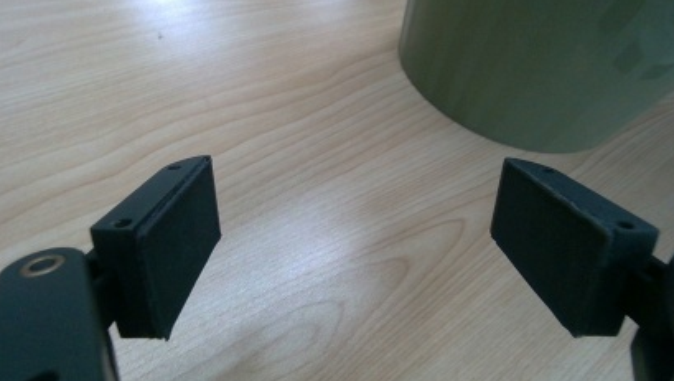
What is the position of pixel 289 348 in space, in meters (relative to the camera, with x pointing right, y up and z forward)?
(-0.018, -0.061, 0.138)

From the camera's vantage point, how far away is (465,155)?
0.677 ft

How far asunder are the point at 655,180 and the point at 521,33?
13.5cm

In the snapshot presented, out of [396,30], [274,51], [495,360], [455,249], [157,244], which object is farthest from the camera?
[396,30]

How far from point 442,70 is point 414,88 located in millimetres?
30

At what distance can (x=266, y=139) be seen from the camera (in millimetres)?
196

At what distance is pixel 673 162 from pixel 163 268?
29.2cm

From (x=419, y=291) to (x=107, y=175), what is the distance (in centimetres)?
15.6

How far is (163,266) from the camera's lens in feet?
0.243

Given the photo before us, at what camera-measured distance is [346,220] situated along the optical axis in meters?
0.173

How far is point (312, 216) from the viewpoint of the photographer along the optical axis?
0.172m

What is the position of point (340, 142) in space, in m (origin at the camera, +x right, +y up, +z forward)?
(0.002, 0.027, 0.201)

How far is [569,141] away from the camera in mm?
206

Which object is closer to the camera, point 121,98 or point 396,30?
point 121,98

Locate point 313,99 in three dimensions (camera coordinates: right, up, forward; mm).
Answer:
(-14, 55, 218)

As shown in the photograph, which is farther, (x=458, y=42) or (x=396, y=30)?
(x=396, y=30)

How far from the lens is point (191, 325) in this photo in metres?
0.138

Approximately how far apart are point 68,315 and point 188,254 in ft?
0.106

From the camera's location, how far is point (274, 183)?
180 millimetres

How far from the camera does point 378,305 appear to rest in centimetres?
15.1

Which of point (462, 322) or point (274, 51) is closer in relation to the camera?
point (462, 322)

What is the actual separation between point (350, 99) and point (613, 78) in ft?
0.439

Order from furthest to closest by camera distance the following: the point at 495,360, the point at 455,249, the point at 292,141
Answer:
the point at 292,141, the point at 455,249, the point at 495,360
